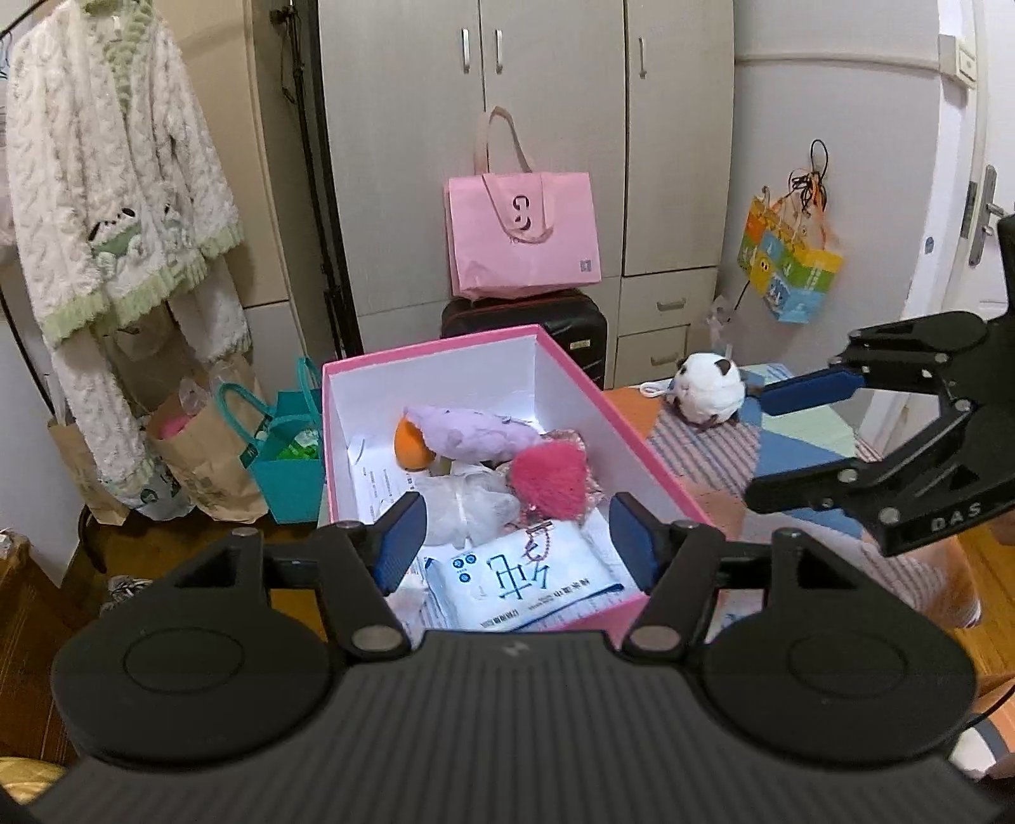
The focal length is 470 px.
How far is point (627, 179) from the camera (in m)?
1.081
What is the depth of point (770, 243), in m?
0.941
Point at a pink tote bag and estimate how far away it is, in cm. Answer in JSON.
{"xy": [524, 232], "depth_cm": 97.2}
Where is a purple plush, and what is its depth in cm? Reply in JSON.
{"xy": [476, 435], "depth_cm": 34.6}
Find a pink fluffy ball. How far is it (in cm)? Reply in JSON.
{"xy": [549, 479], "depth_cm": 34.5}
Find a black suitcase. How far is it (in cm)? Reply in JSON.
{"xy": [571, 324], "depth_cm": 100.8}
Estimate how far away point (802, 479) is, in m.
0.161
